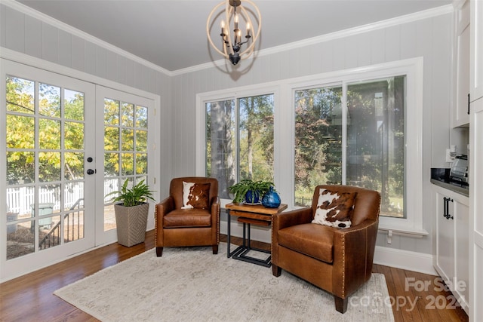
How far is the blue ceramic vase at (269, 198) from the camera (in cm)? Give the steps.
Edges: (271, 186), (271, 208)
True size ≈ 23.7 cm
Apparent size = 208 - 186 = 22 px
Focal length ≈ 230 px
Distance from the camera = focal length · true size / apparent size = 230 · 23.7 / 22 = 247.8 cm
